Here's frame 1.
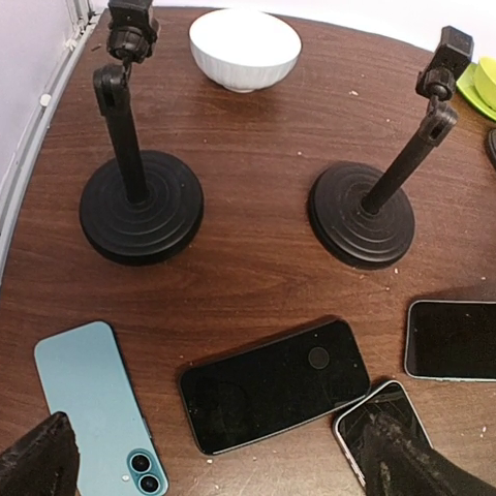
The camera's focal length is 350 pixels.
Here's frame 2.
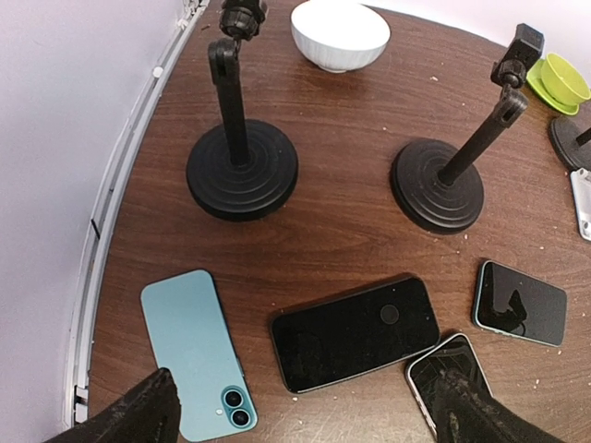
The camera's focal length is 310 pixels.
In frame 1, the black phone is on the right.
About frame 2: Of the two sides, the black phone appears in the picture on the right.
